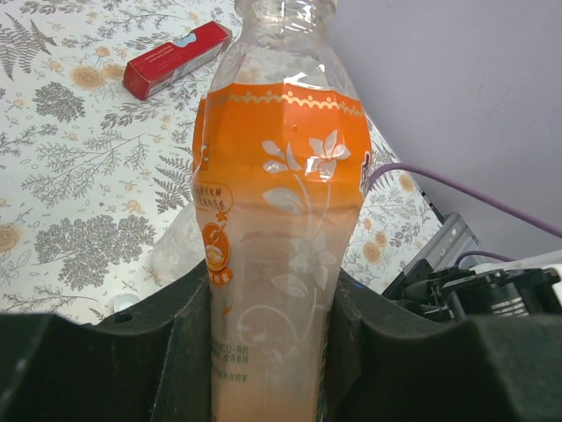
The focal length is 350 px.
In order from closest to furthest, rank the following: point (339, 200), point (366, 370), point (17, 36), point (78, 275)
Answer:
point (366, 370), point (339, 200), point (78, 275), point (17, 36)

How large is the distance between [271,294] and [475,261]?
80.8 cm

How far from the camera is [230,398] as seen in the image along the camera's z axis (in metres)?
0.101

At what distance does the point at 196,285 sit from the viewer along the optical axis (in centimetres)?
9.7

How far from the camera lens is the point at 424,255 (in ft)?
2.251

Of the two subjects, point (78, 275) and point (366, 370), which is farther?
point (78, 275)

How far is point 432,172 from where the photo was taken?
2.524 feet

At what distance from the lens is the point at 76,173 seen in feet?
1.412

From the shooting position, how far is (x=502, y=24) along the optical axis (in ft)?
1.907

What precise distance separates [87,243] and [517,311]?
1.472 ft

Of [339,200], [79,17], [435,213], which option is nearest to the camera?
[339,200]

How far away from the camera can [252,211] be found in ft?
0.275

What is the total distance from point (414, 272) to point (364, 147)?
2.010 feet

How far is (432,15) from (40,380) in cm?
79.2

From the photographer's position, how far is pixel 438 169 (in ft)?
2.520

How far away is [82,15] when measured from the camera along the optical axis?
0.520 metres

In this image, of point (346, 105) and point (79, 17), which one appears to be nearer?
point (346, 105)

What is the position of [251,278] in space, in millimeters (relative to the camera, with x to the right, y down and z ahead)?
(-6, 17, 90)

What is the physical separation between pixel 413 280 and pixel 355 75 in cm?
48.0

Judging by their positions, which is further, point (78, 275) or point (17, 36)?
point (17, 36)

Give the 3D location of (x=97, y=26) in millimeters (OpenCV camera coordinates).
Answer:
(-273, -288, 524)

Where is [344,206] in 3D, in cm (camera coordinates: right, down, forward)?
(1.8, -0.2, 8.8)
